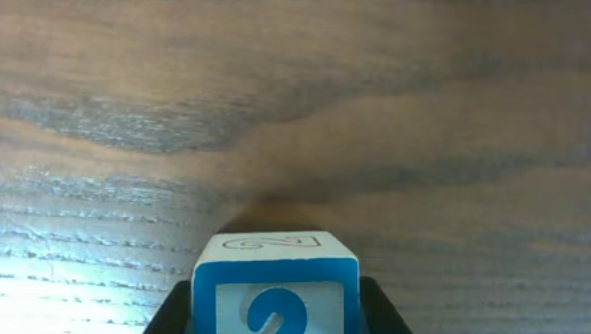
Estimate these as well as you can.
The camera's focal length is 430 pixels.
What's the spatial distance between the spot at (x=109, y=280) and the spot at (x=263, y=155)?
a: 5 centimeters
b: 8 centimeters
a
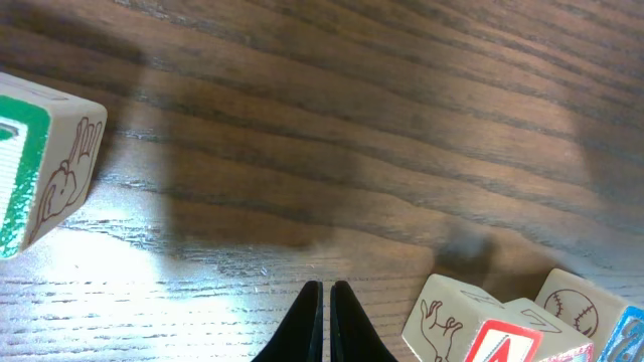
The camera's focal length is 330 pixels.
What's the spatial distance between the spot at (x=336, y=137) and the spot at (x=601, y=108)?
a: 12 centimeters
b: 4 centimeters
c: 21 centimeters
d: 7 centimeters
a
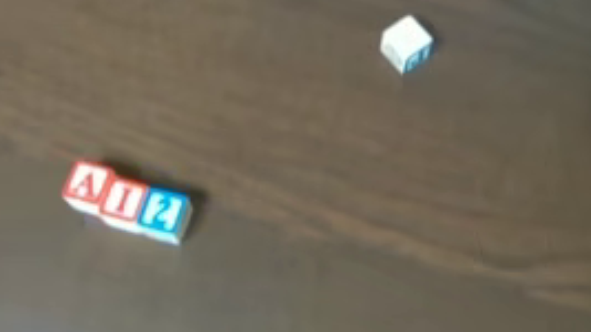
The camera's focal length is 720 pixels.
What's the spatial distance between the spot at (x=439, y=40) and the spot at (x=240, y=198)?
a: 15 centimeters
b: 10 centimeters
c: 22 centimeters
c
